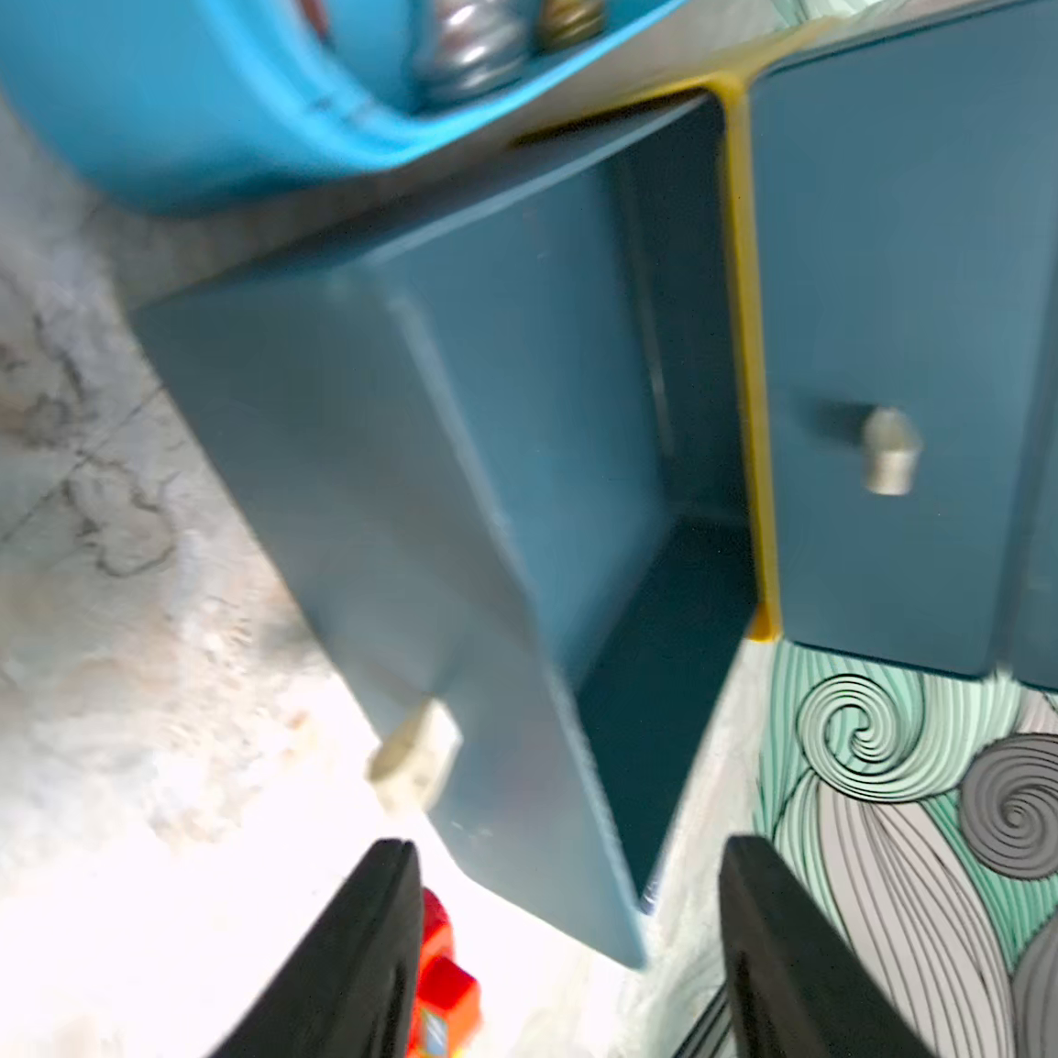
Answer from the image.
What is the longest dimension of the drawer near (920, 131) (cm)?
18.2 centimetres.
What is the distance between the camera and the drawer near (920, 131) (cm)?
14.0 centimetres.
